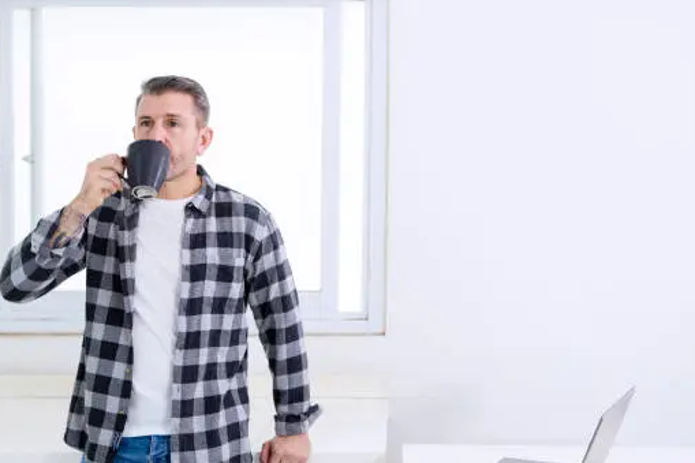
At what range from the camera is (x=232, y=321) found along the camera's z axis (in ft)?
5.73

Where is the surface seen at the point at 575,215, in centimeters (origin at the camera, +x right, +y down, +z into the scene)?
(65, -5, 254)

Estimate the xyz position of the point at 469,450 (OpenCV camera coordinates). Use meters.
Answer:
(0.27, 0.49, 1.98)

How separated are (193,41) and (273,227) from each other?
3.30 feet

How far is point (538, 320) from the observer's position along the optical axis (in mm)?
2556

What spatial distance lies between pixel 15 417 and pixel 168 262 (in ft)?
2.81

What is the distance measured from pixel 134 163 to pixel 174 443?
528 mm

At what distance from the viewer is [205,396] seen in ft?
5.54

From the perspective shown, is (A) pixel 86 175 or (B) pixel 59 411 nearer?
(A) pixel 86 175

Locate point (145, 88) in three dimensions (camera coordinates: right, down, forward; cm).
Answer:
(-40, -28, 175)

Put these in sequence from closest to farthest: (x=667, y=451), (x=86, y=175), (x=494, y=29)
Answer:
(x=86, y=175) < (x=667, y=451) < (x=494, y=29)

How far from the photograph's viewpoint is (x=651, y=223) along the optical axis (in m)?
2.54

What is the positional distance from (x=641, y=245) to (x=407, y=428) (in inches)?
33.5

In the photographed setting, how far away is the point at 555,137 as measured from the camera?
252cm

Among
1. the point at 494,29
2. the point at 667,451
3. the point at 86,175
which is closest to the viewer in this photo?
the point at 86,175

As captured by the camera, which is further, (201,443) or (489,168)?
(489,168)

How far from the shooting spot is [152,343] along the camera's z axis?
1.69 metres

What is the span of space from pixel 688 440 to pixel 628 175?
2.58 feet

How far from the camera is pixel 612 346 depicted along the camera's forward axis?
8.39ft

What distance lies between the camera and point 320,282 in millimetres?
2657

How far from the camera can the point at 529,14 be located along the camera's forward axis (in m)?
2.50

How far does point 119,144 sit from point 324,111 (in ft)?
2.05
